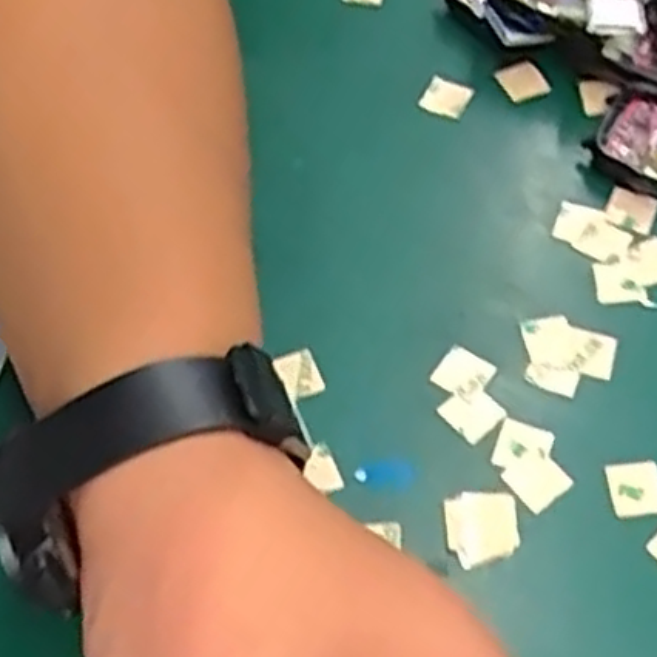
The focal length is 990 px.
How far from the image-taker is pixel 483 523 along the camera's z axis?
0.905 feet

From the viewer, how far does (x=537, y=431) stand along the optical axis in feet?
0.947

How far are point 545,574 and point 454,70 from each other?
0.627 feet

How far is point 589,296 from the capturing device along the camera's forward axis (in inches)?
12.46

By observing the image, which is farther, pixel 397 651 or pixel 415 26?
pixel 415 26

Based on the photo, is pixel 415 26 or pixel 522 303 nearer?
pixel 522 303

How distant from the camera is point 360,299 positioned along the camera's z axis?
1.054 ft

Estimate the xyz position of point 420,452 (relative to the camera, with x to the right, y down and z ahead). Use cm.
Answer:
(2.7, 3.7, 29.0)

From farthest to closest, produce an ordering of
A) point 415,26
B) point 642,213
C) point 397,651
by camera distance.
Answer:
1. point 415,26
2. point 642,213
3. point 397,651

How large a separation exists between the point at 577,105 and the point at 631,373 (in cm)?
11.1

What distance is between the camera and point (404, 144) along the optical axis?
35.6 cm

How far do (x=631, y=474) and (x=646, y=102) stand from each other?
138mm

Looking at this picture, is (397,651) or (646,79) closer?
(397,651)

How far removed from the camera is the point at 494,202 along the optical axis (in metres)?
0.339

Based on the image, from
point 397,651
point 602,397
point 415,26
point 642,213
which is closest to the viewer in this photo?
point 397,651

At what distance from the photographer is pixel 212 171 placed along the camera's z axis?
271 mm

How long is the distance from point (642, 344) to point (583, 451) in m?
0.044

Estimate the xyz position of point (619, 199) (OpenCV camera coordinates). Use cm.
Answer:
(9.8, -4.3, 33.5)

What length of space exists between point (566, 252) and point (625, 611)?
120 mm

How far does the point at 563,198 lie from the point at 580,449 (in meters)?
0.095

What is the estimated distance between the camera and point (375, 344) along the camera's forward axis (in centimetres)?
30.9

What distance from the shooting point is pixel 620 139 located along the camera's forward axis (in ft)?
1.109

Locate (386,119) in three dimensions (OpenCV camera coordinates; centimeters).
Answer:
(2.1, -7.5, 36.5)
